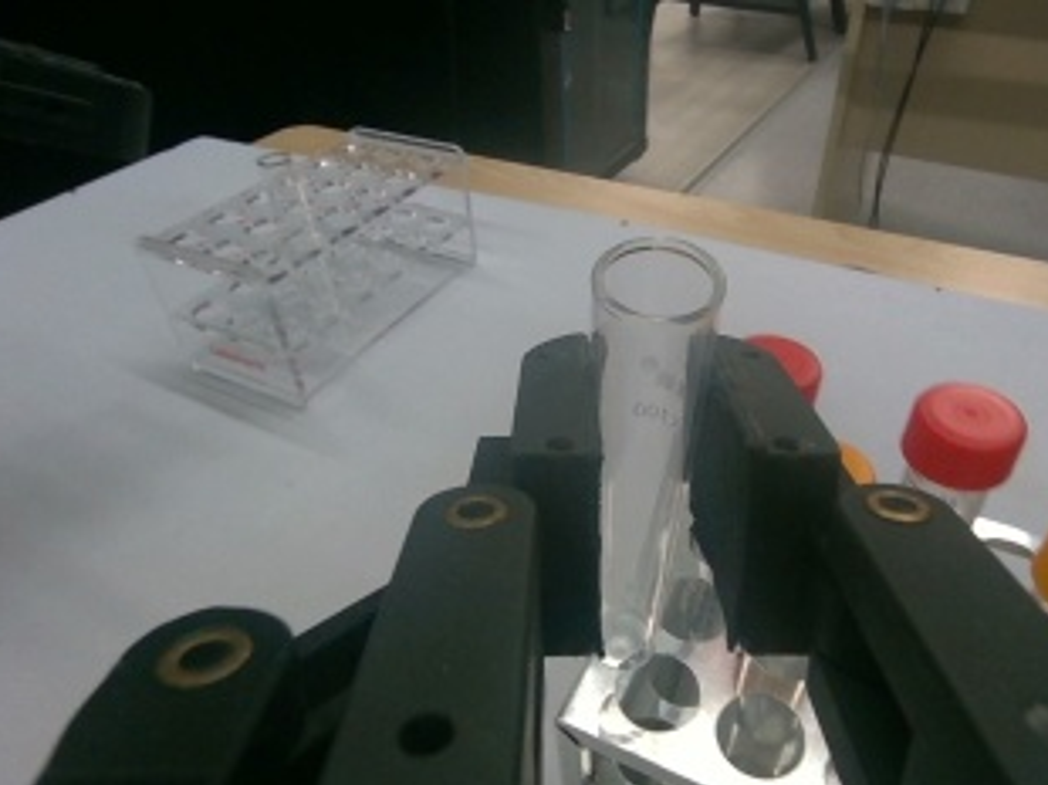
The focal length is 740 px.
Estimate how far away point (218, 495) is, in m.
0.311
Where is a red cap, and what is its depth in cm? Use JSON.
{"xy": [961, 441], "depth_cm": 13.7}
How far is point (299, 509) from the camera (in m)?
0.305
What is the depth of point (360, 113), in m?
1.388
